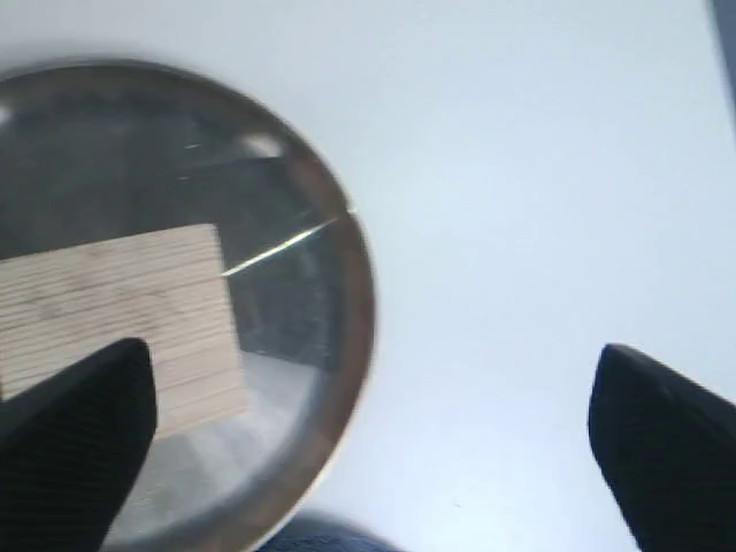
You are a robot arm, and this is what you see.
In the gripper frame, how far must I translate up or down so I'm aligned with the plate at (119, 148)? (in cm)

2.2 centimeters up

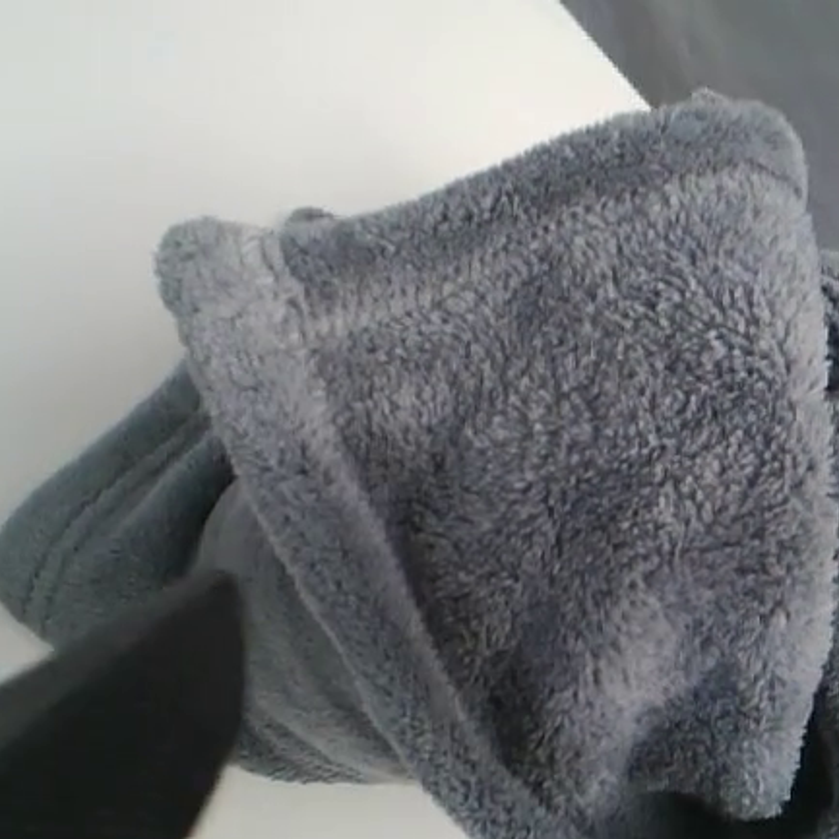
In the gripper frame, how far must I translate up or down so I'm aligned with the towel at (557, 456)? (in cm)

0.9 centimeters up

